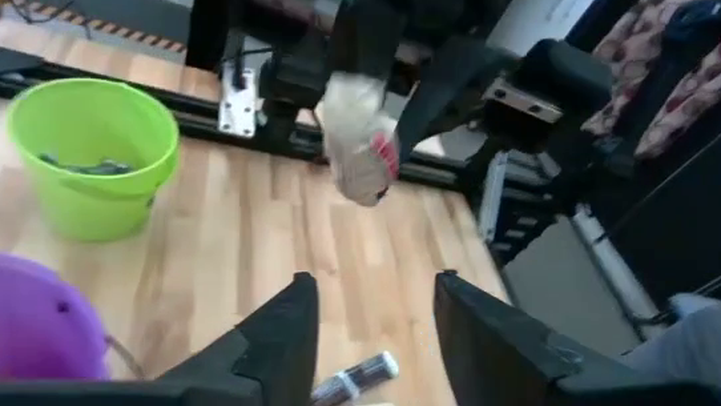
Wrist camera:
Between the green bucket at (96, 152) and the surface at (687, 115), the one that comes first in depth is the green bucket at (96, 152).
